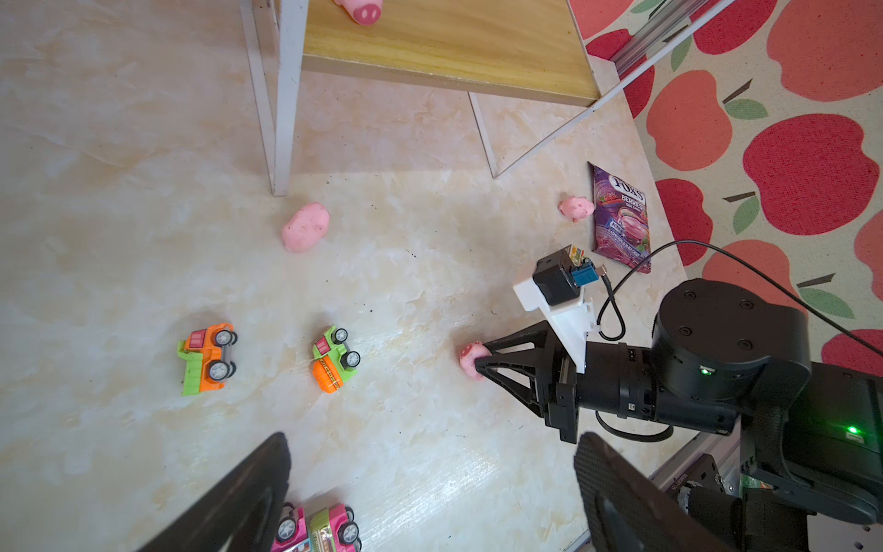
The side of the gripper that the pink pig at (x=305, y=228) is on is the left.
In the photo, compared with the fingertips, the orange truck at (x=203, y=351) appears higher.
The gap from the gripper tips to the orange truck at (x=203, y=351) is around 9 inches.
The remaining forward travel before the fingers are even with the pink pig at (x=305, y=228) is 8 inches.
